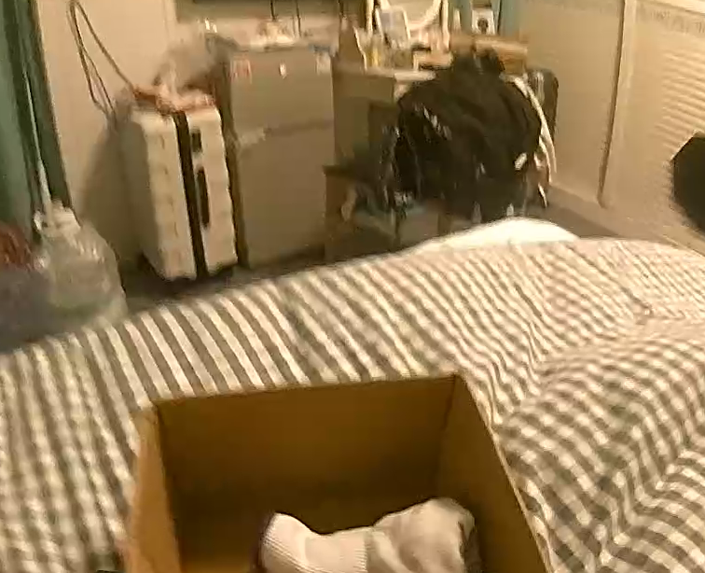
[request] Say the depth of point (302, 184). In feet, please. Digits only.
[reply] 6.9
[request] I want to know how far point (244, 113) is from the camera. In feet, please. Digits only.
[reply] 6.2
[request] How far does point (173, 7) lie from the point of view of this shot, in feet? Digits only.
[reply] 6.4
